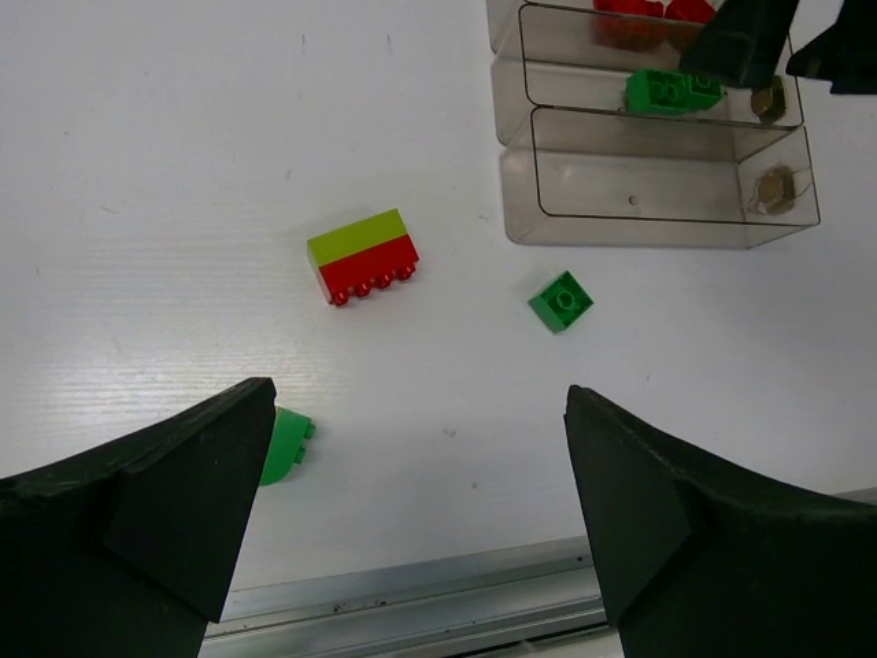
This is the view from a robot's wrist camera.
1. The green brick at pixel [565, 300] is the destination. Which way should the yellow-green brick at pixel [385, 226] be pushed: left or right?
right
2. If the fingers spread to 6 centimetres, is the green brick at pixel [565, 300] narrow enough for them? Answer yes or no.
yes
